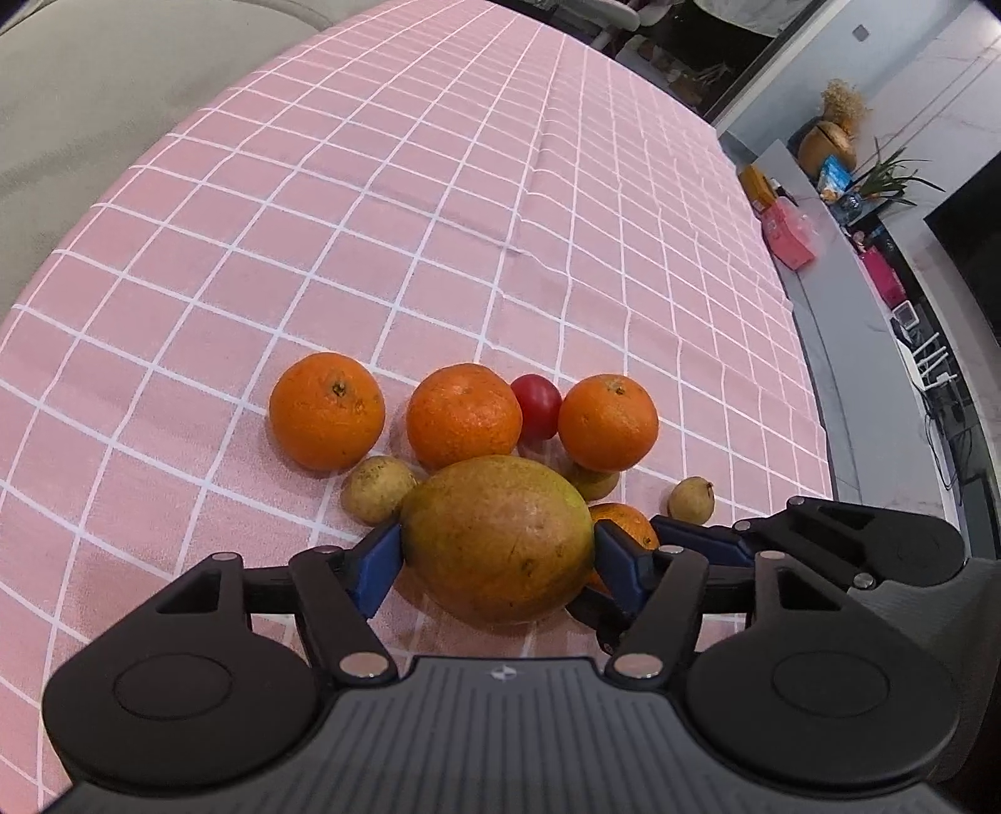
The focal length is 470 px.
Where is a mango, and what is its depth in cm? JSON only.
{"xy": [497, 538], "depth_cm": 13.4}
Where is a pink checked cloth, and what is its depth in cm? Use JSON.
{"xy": [438, 187], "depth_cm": 28.1}
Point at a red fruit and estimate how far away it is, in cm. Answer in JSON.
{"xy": [535, 407], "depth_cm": 20.8}
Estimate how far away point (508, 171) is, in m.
0.33
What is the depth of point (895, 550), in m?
0.12
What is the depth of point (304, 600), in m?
0.08
